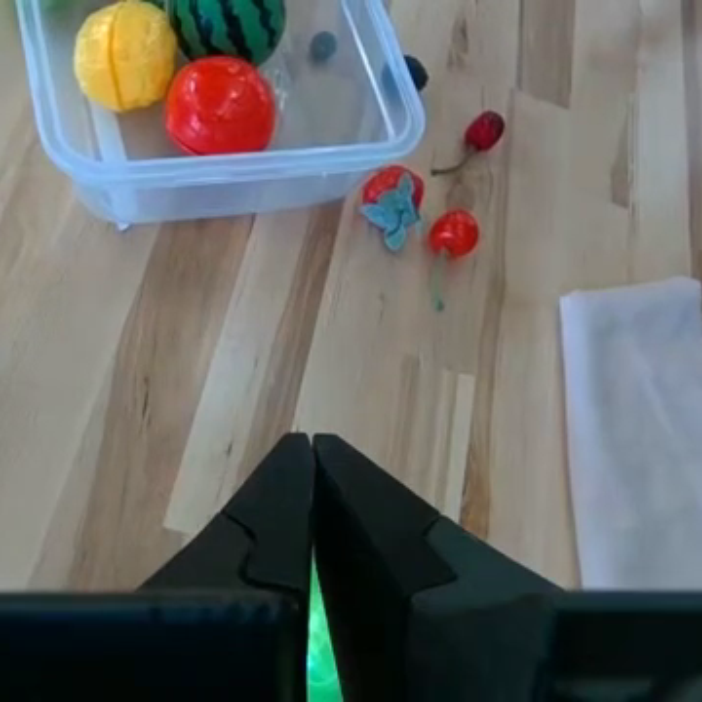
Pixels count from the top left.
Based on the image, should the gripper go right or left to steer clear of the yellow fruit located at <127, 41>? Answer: right
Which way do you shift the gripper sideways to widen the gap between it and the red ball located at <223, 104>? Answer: right
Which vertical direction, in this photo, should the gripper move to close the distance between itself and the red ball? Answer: up
